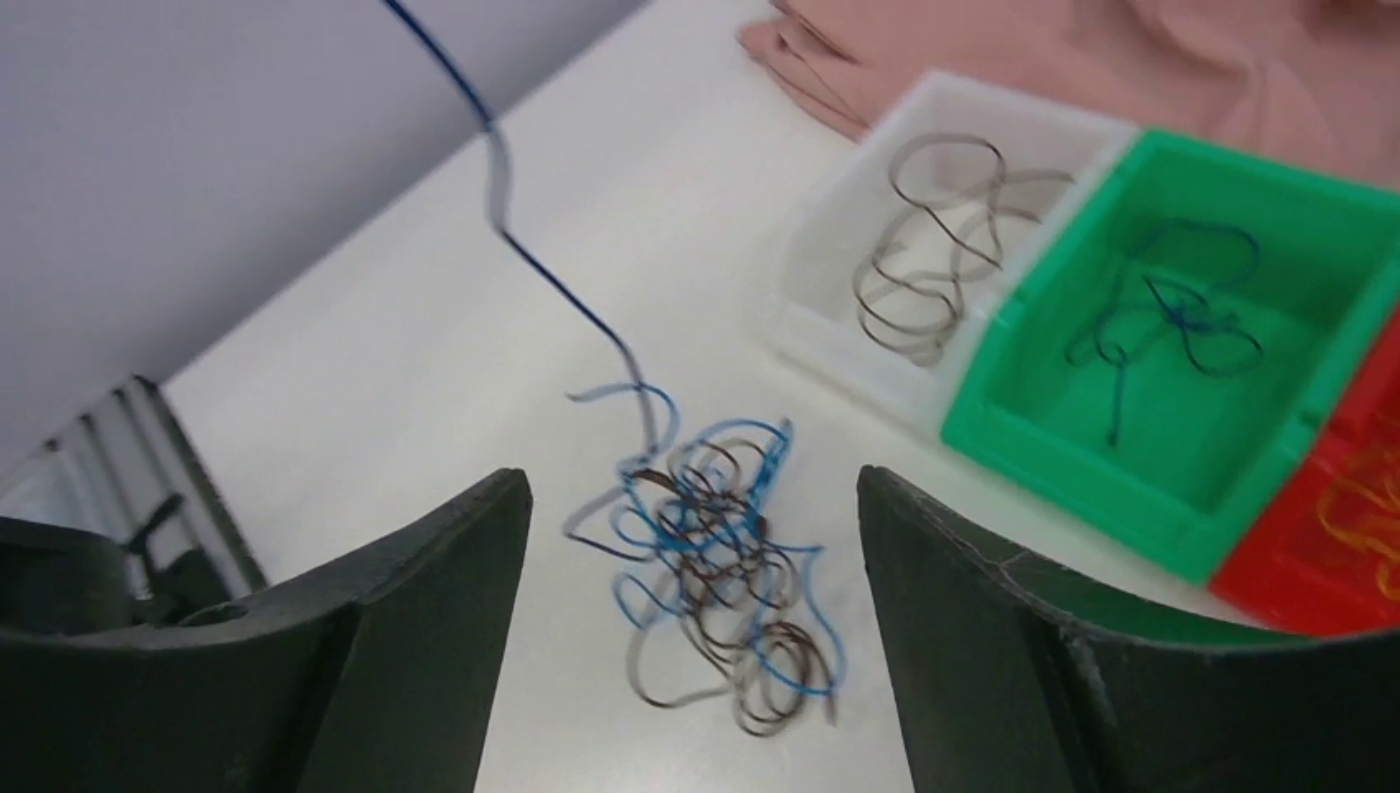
> If someone looks at this photo as it is, which side, left or right, should they search for the white bin near (1052, 136)? Return JSON.
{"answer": "right"}
> Where would you grab the white bin near (1052, 136), its left or right side, to pull it out toward the nearest side edge of the image? Return JSON.
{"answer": "right"}
